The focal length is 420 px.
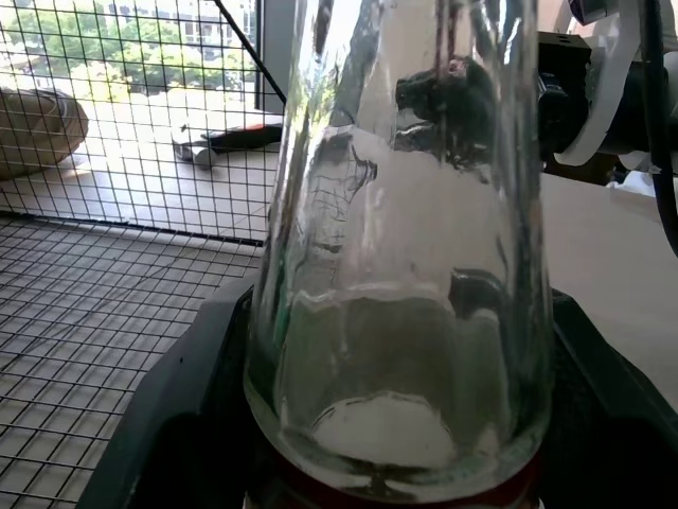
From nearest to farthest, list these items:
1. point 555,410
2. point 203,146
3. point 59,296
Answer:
point 555,410
point 59,296
point 203,146

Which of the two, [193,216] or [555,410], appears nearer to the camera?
[555,410]

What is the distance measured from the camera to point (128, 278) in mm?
270

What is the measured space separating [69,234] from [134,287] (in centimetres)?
9.7

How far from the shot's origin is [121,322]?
233mm

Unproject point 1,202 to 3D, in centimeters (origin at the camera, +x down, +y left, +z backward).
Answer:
(-4.6, 28.5, -34.7)

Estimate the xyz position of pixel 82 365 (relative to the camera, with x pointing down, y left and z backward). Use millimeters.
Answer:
(54, 127, -205)

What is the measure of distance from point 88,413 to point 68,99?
0.38 m

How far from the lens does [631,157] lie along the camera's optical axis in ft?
0.62

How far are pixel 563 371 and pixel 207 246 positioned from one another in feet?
0.93

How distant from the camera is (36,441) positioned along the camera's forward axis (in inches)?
6.66

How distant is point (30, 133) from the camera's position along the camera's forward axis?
15.18 inches

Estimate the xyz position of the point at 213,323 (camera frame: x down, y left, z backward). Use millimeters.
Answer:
(11, 21, -69)

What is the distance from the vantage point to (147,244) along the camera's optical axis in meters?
0.31

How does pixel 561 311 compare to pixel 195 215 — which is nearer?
pixel 561 311

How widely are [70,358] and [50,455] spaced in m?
0.05

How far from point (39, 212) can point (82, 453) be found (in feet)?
0.82

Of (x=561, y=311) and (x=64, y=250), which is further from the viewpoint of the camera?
(x=64, y=250)

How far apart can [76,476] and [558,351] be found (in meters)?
0.18

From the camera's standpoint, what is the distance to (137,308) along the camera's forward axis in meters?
0.25

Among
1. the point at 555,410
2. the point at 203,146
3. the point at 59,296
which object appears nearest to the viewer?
the point at 555,410

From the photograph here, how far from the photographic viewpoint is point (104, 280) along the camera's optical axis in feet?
0.87

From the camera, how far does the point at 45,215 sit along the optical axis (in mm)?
332
